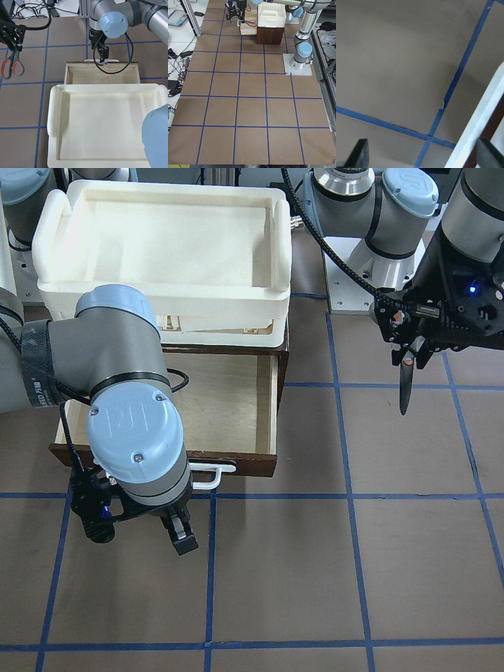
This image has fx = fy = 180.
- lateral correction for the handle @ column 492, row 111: right 5 centimetres
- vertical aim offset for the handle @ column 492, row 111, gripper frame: up 3 centimetres
